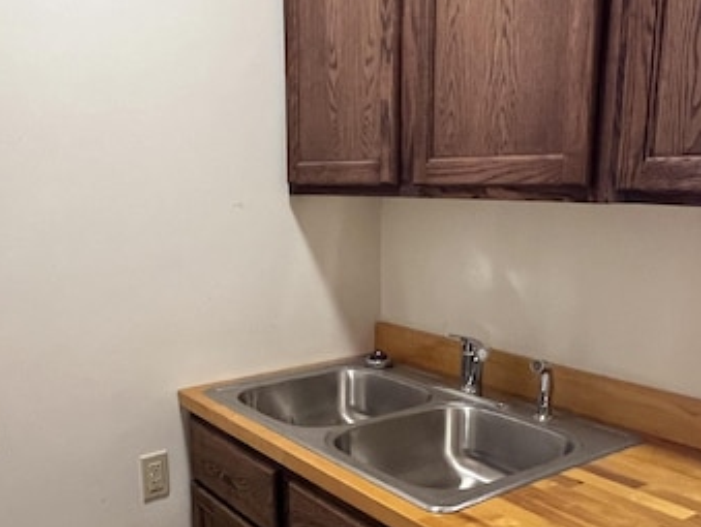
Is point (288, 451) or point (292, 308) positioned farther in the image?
point (292, 308)

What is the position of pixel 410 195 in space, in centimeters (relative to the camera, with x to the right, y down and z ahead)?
(12, -14, 156)

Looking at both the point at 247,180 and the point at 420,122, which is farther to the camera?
the point at 247,180

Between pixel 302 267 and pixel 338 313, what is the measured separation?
0.18 meters

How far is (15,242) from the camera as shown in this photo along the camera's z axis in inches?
60.8

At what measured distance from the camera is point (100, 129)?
1634mm

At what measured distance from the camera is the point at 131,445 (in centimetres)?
173

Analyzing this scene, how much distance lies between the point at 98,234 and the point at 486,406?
962 millimetres

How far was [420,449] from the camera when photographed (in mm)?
1664

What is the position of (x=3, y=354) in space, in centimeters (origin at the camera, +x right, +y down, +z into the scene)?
(-75, 20, 155)

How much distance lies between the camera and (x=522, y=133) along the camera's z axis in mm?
1312

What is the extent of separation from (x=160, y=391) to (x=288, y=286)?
1.43ft

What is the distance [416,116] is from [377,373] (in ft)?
2.44

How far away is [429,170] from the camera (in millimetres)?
1498

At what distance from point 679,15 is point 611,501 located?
732 mm

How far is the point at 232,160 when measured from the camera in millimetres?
1825

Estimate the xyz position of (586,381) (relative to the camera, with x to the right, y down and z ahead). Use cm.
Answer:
(50, 26, 160)

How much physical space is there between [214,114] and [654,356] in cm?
111

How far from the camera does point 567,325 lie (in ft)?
5.48

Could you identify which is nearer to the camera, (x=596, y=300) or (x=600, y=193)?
(x=600, y=193)

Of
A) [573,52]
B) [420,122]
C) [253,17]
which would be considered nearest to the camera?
[573,52]

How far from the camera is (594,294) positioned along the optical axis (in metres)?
1.61

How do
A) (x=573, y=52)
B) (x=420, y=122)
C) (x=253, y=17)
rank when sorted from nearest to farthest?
(x=573, y=52) → (x=420, y=122) → (x=253, y=17)
